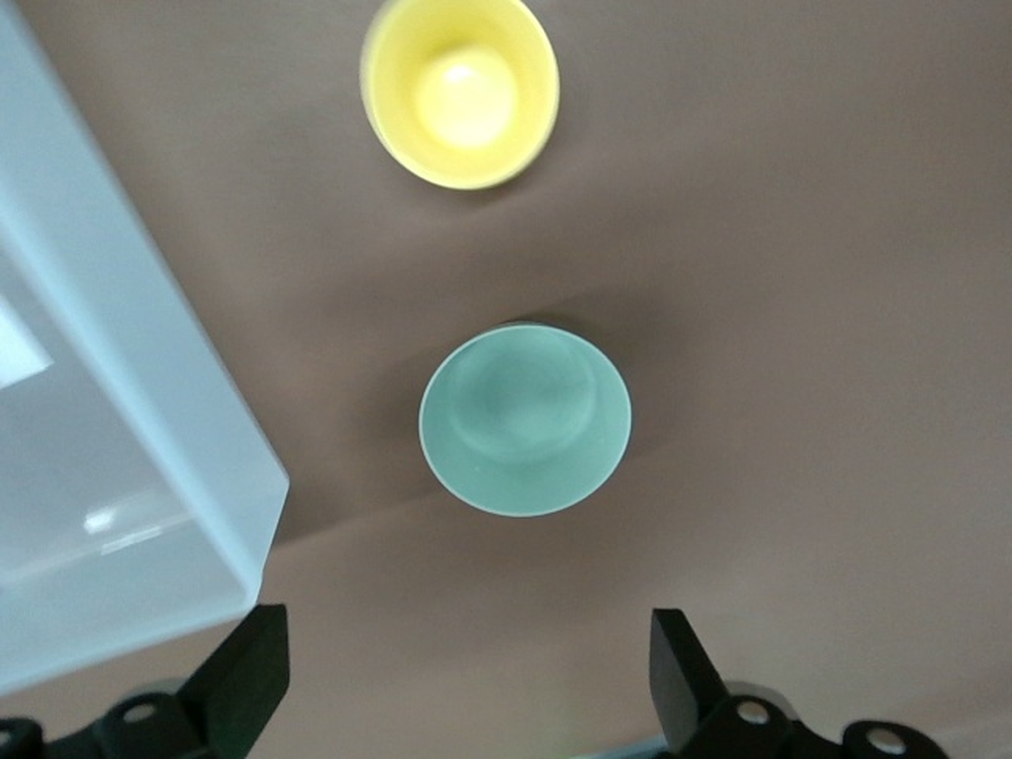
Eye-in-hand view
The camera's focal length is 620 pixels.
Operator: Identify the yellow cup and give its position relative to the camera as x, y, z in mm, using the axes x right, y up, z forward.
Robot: (-25, 150, 291)
